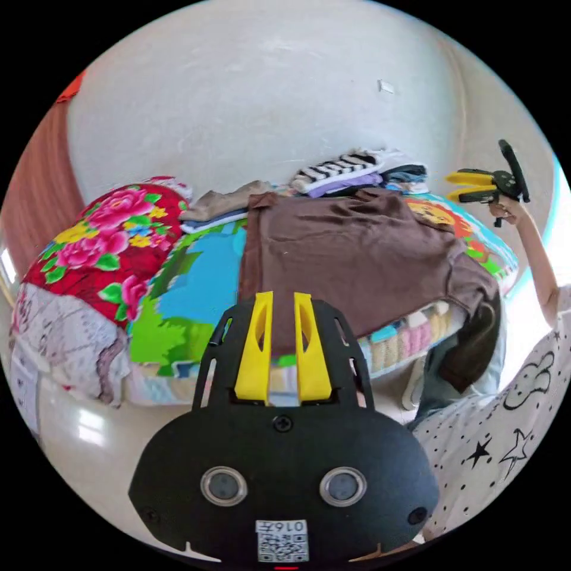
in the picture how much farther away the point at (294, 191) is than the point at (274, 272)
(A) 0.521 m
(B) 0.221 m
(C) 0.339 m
A

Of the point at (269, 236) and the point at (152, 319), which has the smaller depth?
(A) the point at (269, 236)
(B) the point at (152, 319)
B

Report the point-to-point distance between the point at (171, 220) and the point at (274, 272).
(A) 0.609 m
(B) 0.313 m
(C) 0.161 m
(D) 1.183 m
A

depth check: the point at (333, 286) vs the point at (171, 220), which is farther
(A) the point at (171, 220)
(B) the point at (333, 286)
A

